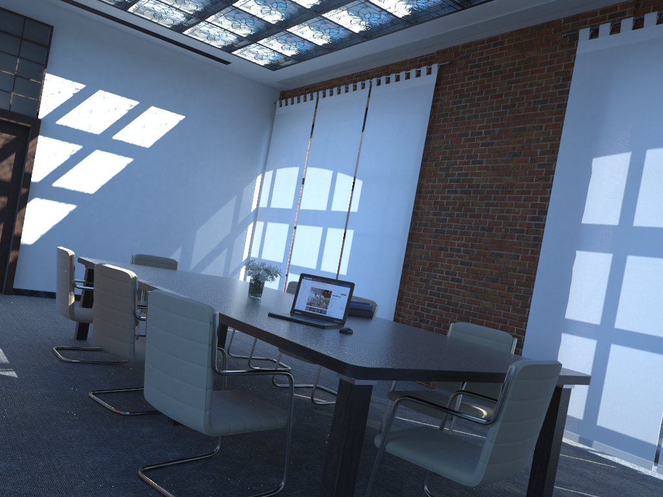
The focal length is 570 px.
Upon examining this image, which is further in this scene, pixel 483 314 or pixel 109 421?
pixel 483 314

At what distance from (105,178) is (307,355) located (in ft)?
23.1

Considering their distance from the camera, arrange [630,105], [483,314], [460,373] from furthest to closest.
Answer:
[483,314], [630,105], [460,373]

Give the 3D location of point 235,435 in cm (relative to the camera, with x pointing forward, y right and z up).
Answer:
(365, -61, -105)

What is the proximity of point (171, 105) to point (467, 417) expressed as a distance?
7.84 m

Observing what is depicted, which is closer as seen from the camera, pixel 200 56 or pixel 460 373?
pixel 460 373

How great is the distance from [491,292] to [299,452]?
10.4 feet

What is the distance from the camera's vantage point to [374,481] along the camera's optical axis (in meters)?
3.27

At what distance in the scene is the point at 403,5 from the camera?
6.08 m

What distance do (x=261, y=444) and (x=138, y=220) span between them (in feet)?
20.1

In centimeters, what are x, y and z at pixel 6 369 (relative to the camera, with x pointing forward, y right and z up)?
(422, -239, -72)

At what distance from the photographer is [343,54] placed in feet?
25.4

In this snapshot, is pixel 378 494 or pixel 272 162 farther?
pixel 272 162

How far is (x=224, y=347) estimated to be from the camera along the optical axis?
6682 millimetres

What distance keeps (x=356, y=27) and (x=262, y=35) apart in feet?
4.78

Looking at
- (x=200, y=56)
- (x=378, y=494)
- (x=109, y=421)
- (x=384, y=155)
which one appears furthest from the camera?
(x=200, y=56)

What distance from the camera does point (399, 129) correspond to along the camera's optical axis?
7.31m

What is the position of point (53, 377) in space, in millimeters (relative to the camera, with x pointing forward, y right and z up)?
(4230, -2050, -784)

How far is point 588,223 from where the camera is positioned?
5138 millimetres

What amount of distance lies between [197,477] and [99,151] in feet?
22.0

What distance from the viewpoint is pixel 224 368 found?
317cm

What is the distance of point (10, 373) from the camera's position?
414 cm

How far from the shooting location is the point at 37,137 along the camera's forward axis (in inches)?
307
